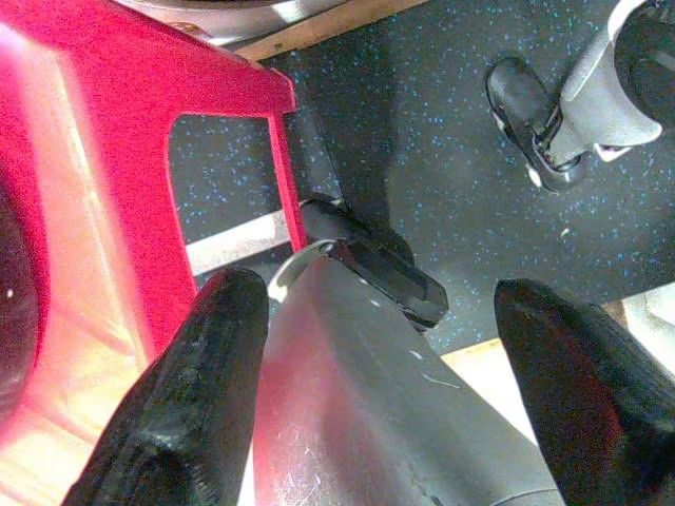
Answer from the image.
what's the real distance the surface at (599, 141) to the red stool @ (96, 158)
Answer in cm. No need to be exact. Answer in JSON. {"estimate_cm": 37}
Depth of the red stool @ (96, 158) from the viewer in cm? No need to be exact. Answer in JSON. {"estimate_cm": 18}
The surface at (424, 104) and the surface at (430, 199): distance in cm? No need to be exact. Answer in JSON. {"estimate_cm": 13}
Can you tell how far the surface at (430, 199) is from the camera in cm? No need to be exact. Answer in JSON. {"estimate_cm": 63}
Quick one: depth of the surface at (120, 299) in cm? No need to be exact. Answer in JSON. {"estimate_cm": 19}
how far apart the surface at (476, 244) and the surface at (120, 299)
Answer in cm. No need to be exact. Answer in JSON. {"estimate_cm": 55}
